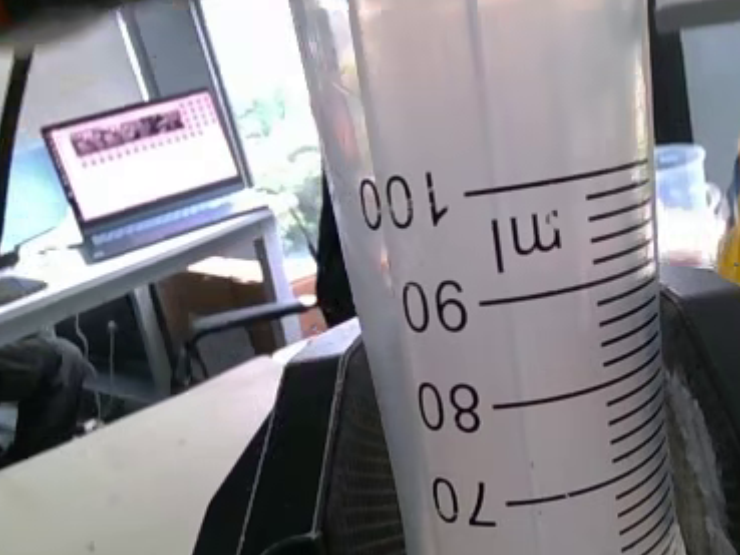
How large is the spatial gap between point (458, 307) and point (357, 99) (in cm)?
2.1

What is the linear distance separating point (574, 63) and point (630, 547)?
1.92 inches

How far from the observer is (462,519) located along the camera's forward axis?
0.078 m

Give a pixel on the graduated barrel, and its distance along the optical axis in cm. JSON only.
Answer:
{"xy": [508, 217], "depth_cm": 7.1}

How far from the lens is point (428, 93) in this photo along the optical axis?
0.070 metres

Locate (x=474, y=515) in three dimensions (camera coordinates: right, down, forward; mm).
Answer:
(10, 24, 78)

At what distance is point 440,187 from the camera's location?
0.071 metres

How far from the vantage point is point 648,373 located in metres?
0.075

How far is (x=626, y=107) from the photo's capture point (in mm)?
73

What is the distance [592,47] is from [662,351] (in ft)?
0.104

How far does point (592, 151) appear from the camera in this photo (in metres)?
0.071

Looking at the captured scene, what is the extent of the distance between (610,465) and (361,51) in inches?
1.81

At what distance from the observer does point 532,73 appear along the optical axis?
69mm

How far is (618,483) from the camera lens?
0.077 metres

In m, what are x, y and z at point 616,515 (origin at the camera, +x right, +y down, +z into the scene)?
(0.025, 0.024, 0.077)
